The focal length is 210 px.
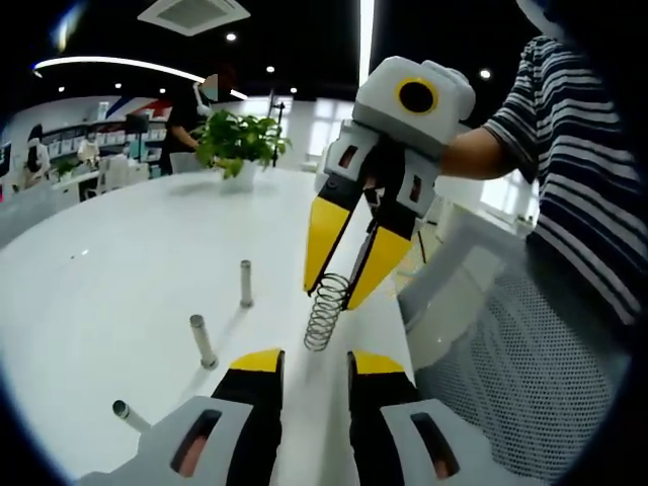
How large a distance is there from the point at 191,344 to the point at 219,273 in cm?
13.2

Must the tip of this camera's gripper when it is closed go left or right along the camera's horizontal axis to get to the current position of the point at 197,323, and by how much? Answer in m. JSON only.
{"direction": "left", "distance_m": 0.093}

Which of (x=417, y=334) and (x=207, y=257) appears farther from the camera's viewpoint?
(x=207, y=257)

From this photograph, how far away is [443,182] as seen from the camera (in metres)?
3.670

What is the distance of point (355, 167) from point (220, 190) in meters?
0.789

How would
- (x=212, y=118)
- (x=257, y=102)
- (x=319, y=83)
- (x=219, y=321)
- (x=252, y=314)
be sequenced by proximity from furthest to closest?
(x=257, y=102)
(x=319, y=83)
(x=212, y=118)
(x=252, y=314)
(x=219, y=321)

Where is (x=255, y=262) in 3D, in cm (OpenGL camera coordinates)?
(-10.4, -1.9, -33.0)

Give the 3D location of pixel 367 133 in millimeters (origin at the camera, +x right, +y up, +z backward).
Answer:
(34, 87, -139)

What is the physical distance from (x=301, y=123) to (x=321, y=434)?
4731 millimetres

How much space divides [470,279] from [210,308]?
32.1cm

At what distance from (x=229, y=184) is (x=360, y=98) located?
72.1 centimetres

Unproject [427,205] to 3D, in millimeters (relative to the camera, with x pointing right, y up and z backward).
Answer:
(69, 30, -125)

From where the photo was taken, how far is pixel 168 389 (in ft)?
0.381

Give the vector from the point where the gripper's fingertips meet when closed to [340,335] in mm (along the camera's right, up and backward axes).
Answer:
(18, -34, -105)

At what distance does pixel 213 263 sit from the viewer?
304 millimetres

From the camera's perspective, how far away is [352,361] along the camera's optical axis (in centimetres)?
9.0

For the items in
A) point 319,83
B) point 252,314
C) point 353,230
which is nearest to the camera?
point 252,314

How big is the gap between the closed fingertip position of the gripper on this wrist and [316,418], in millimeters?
74

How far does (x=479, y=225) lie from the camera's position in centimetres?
22.8

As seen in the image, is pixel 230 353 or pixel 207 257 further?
pixel 207 257

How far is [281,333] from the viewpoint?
211mm

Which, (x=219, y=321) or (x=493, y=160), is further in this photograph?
(x=493, y=160)

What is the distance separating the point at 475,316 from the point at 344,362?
16.4cm

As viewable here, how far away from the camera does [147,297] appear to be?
20.2 cm

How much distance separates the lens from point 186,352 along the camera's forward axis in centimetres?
15.7

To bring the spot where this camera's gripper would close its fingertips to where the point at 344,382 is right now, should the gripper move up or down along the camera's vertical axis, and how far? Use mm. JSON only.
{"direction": "down", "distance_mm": 60}

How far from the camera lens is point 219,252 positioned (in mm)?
337
